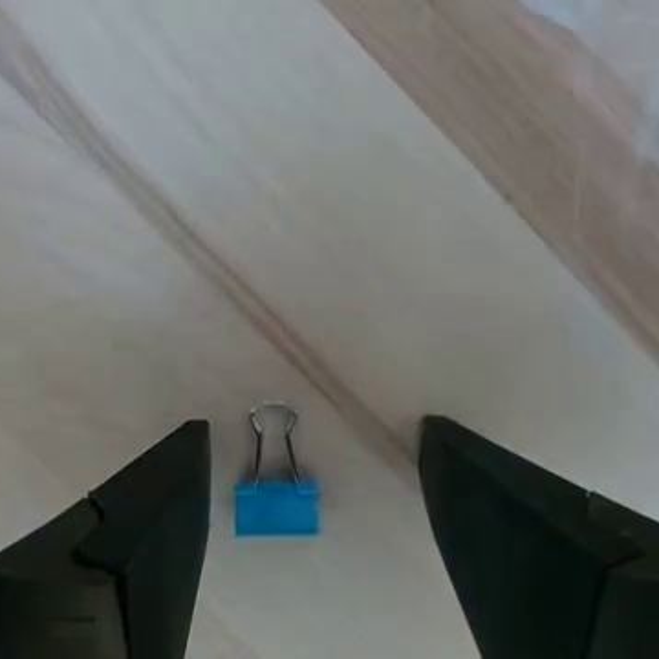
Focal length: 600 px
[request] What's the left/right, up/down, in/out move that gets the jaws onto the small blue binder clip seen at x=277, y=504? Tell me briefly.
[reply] 6mm to the left, 9mm down and 7mm back.
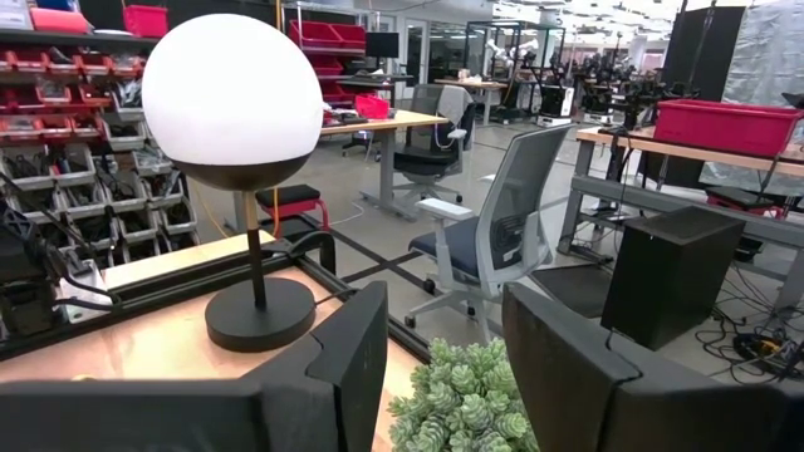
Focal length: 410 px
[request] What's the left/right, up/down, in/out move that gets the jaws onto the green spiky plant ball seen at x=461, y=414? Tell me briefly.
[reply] 32mm to the right, 176mm down and 133mm forward.
